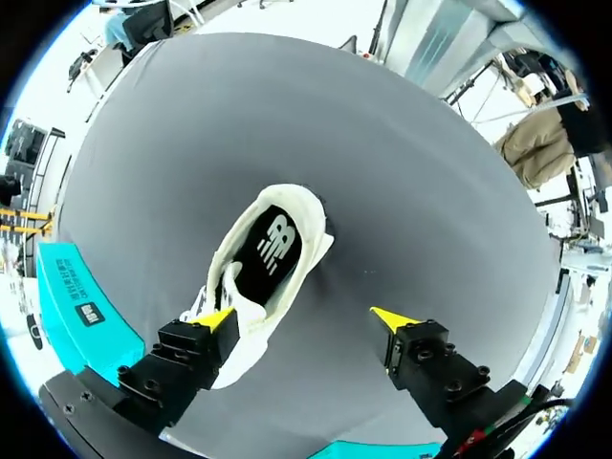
camera range to the surface at (152,232) (m) = 0.251
the surface at (398,163) distance to camera (m) = 0.248
the surface at (234,141) depth (from camera) (m) = 0.254
the surface at (345,261) depth (from camera) (m) = 0.244
the surface at (152,232) distance from the surface at (333,288) (m) = 0.281
estimated depth of the surface at (333,288) (m) = 0.242
the surface at (331,389) distance from lens (m) = 0.234
camera range to the surface at (450,262) (m) = 0.240
